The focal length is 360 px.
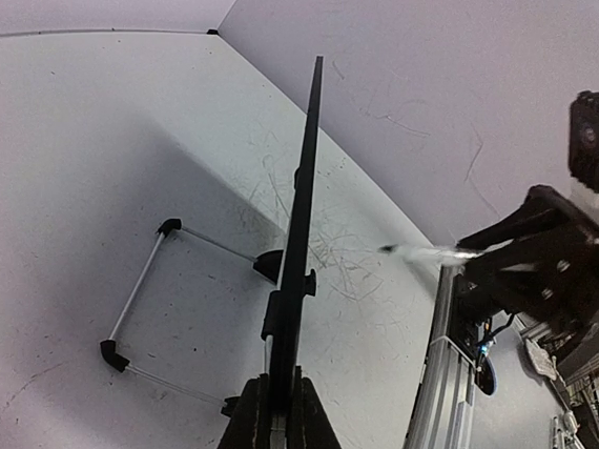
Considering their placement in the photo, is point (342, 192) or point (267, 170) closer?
point (267, 170)

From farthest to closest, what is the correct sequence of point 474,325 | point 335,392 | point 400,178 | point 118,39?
point 400,178
point 474,325
point 118,39
point 335,392

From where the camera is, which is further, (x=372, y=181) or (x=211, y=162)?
(x=372, y=181)

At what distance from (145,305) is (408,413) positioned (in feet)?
1.050

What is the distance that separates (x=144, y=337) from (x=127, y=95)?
1.057 ft

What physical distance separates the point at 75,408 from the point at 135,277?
0.124 m

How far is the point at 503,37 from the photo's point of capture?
54.9cm

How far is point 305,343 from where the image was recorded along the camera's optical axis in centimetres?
35.3

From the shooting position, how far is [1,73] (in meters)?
0.290

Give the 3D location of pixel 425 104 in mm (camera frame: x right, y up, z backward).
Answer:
(257, 240, -669)

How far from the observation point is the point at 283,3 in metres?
0.711

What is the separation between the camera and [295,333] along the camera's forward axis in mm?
82

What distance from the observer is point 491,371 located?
55.3cm

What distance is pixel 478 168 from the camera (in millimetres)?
664

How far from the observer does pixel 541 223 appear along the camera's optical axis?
19.2 centimetres

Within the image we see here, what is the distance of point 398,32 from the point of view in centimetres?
63.6

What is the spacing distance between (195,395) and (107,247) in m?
0.145

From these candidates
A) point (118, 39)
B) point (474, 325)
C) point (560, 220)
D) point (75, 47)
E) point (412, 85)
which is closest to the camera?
point (560, 220)

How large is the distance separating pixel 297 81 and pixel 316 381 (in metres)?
0.644

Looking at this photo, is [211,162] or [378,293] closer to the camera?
[211,162]

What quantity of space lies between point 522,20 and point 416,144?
346mm

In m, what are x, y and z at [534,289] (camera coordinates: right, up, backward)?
(0.144, -0.041, -0.186)

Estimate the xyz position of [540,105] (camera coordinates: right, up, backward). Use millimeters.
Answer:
(475, 224, -565)
